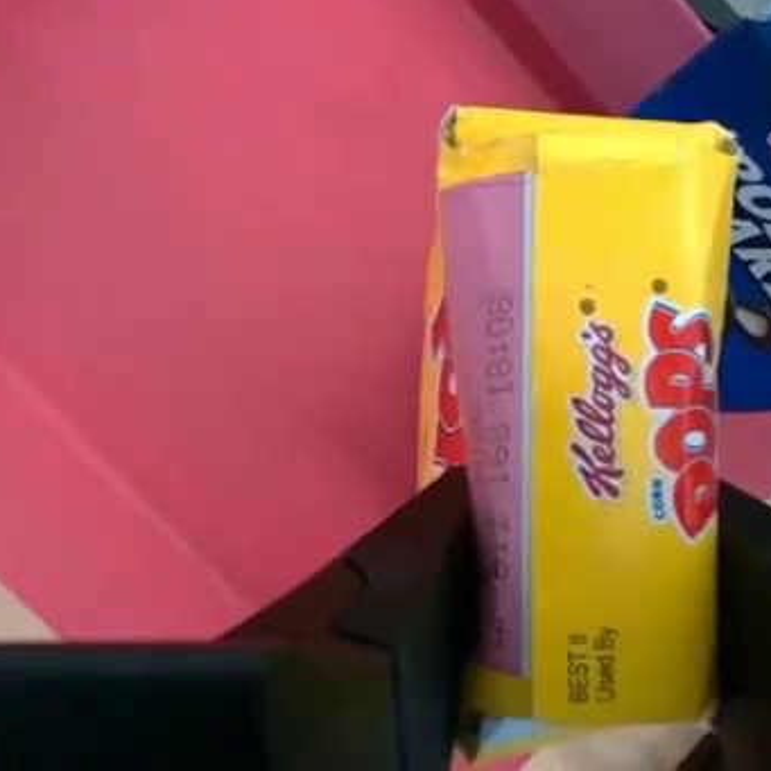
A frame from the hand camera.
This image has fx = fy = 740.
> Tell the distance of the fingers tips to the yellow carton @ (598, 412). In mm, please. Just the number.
35
